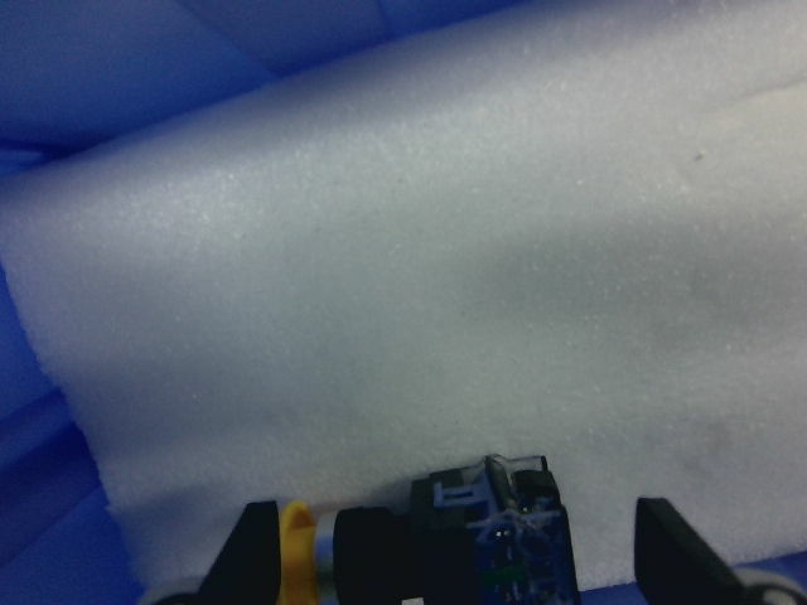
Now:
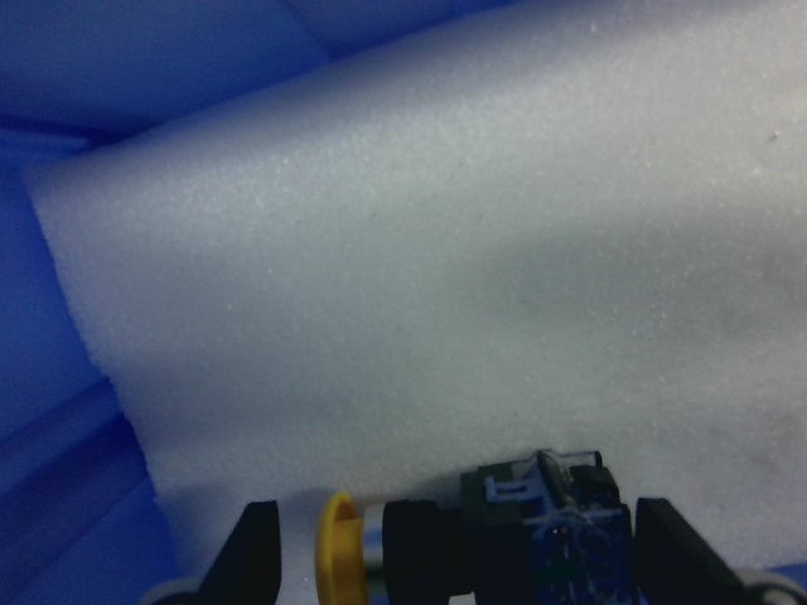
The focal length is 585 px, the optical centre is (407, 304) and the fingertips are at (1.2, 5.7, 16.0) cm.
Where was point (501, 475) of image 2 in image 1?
[450, 481]
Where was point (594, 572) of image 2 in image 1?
[535, 573]
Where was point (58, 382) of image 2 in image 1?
[9, 392]
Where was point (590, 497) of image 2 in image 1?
[533, 500]
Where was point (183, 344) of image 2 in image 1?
[133, 355]
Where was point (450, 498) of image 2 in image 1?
[398, 504]
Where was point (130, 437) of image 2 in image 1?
[82, 447]
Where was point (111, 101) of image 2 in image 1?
[58, 119]
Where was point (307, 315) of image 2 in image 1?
[253, 327]
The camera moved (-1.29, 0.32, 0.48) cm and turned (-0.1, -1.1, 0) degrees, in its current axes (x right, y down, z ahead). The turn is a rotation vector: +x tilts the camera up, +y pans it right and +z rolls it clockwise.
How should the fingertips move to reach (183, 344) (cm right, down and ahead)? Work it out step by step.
In image 1: (133, 355)
Lens distortion: small
Corrected for the turn = (133, 355) rotated by (0.1, 1.1, 0) degrees = (147, 354)
Disparity in x = 147 - 183 = -36 px
Pixels from centre = 147 - 407 = -260 px
Depth = (focal length * move right - pixels from centre * move ahead) / disparity = (585 * (-1.29) - (-260) * 0.48) / (-36) = (-754.65 - (-124.8)) / (-36) = -629.85 / (-36) = 17.5 cm
Right of the camera = (x - centre x) * depth / focal length = (183 - 407) * 17.5 / 585 = -6.7 cm
Down from the camera = (y - centre y) * depth / focal length = (344 - 304) * 17.5 / 585 = 1.2 cm
Offset = (right, down, depth) - fingertips = (-6.7, 1.2, 17.5) - (1.2, 5.7, 16.0) = (-7.9, -4.5, 1.5) cm
Would closing now pinch that exact spot? no
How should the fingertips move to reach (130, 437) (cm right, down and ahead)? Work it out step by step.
In image 1: (82, 447)
Lens distortion: small
Corrected for the turn = (82, 447) rotated by (0.1, 1.1, 0) degrees = (97, 444)
Disparity in x = 97 - 130 = -33 px
Pixels from centre = 97 - 407 = -310 px
Depth = (focal length * move right - pixels from centre * move ahead) / disparity = (585 * (-1.29) - (-310) * 0.48) / (-33) = (-754.65 - (-148.8)) / (-33) = -605.85 / (-33) = 18.4 cm
Right of the camera = (x - centre x) * depth / focal length = (130 - 407) * 18.4 / 585 = -8.7 cm
Down from the camera = (y - centre y) * depth / focal length = (437 - 304) * 18.4 / 585 = 4.2 cm
Offset = (right, down, depth) - fingertips = (-8.7, 4.2, 18.4) - (1.2, 5.7, 16.0) = (-9.9, -1.5, 2.4) cm
Would closing now pinch that exact spot? no
